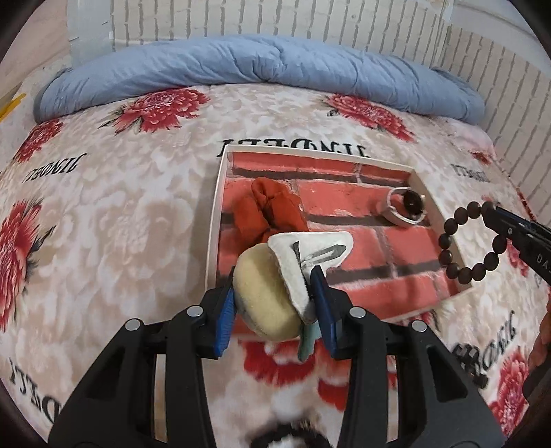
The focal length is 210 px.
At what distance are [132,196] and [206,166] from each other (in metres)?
0.117

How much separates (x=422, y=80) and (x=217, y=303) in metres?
0.944

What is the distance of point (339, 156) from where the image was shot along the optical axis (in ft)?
0.997

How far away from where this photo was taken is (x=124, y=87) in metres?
0.431

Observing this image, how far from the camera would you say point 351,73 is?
53.7 centimetres

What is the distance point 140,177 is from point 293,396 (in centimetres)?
33.4

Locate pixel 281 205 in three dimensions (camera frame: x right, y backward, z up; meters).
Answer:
(0.006, -0.192, 0.012)

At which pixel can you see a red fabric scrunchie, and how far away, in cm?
(271, 210), 19.8 cm

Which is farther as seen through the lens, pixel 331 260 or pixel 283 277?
pixel 331 260

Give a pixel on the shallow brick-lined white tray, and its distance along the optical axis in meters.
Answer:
(215,220), 0.211 meters

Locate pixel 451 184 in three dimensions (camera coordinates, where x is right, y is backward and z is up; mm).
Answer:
(412, -368, 83)

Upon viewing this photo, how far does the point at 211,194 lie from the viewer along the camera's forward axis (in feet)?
0.864

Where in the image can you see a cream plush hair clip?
[310,261]

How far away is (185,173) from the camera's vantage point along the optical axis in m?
0.282

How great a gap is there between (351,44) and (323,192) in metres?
1.017

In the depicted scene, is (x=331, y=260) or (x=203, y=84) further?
(x=203, y=84)

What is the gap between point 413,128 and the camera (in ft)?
1.751

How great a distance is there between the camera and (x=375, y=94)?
22.67 inches

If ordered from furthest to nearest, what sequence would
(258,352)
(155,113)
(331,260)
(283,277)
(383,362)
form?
(155,113)
(258,352)
(331,260)
(283,277)
(383,362)

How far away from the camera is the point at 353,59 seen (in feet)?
1.811
